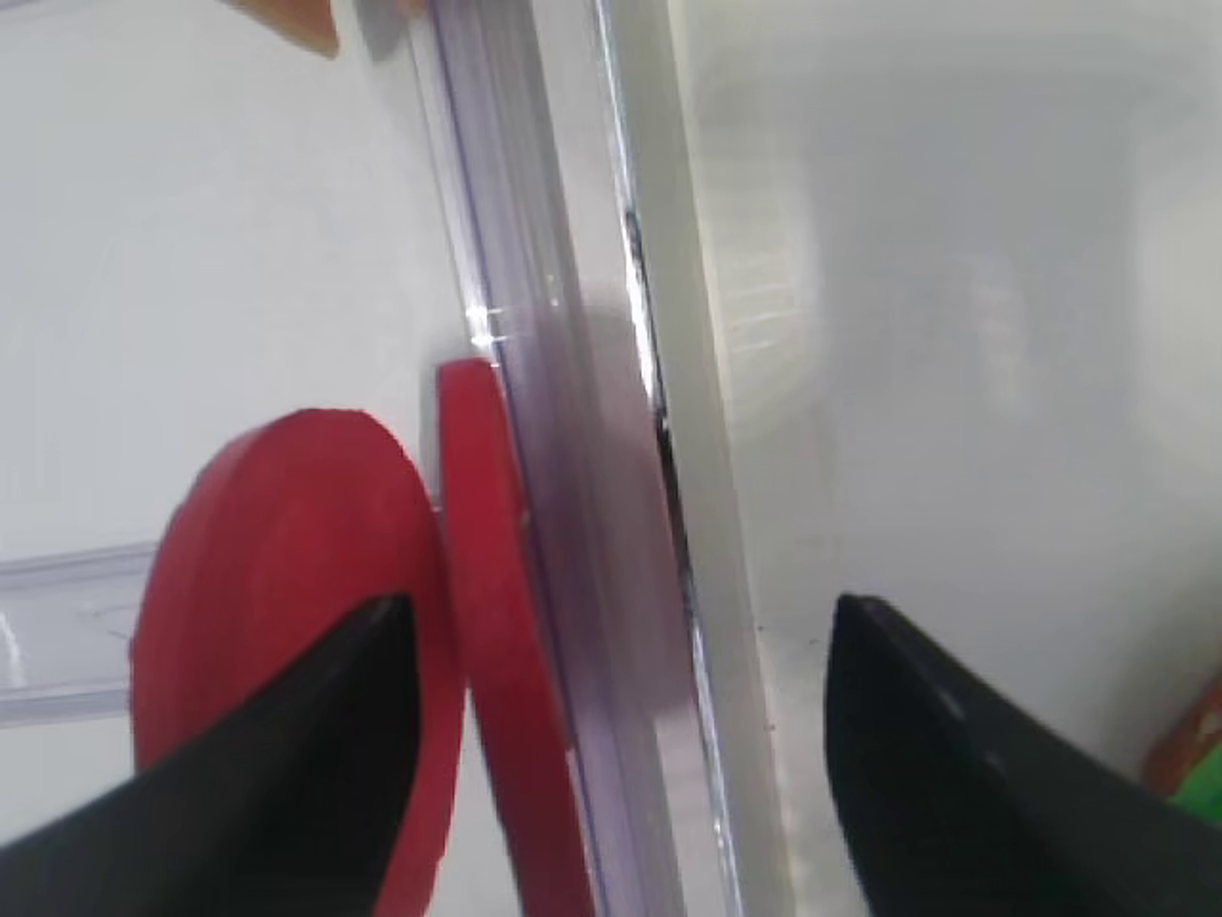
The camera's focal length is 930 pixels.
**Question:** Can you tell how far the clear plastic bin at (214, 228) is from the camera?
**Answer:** about 17.8 cm

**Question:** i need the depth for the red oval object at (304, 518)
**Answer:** about 12.5 cm

